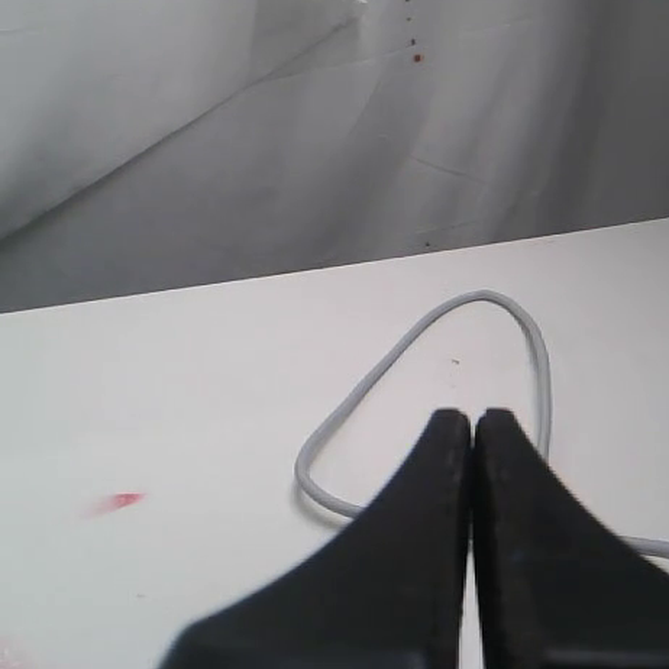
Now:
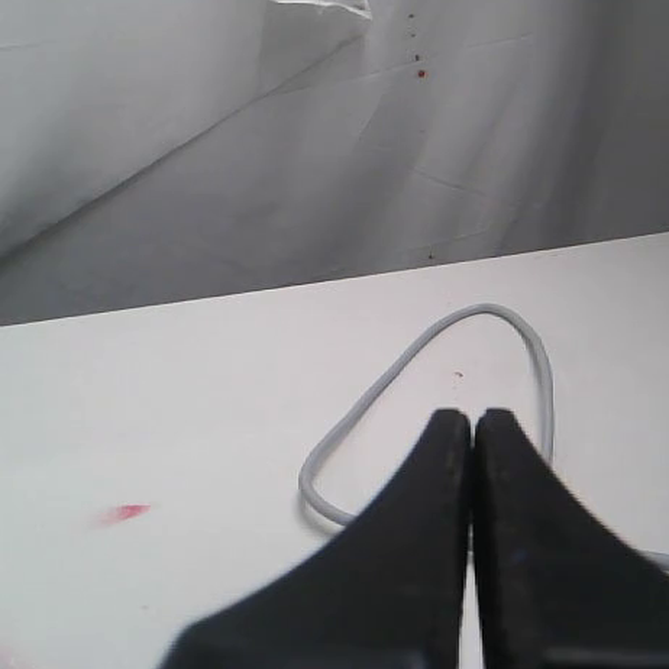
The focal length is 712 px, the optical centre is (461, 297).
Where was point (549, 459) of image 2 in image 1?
[546, 449]
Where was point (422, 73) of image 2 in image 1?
[418, 57]
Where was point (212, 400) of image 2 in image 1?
[207, 388]
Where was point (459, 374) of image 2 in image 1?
[456, 361]
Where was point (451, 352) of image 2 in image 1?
[447, 340]
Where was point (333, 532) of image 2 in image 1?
[331, 522]
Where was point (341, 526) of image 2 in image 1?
[338, 516]
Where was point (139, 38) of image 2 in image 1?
[132, 22]
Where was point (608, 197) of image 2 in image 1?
[606, 183]
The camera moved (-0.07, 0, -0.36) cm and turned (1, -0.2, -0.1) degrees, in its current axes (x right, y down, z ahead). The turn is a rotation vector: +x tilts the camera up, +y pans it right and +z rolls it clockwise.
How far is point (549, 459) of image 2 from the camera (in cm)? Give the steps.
In image 1: (546, 449)
Lens distortion: small
Corrected for the turn = (546, 449) rotated by (-1, 0.2, 0.1) degrees = (549, 462)
Disparity in y = 462 - 459 = 3 px, too small to triangulate
Depth ~ 42.7 cm
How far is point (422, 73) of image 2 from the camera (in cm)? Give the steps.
In image 1: (418, 57)
Lens distortion: small
Corrected for the turn = (418, 57) rotated by (-1, 0.2, 0.1) degrees = (421, 71)
Disparity in y = 71 - 73 = -2 px, too small to triangulate
Depth ~ 89.0 cm
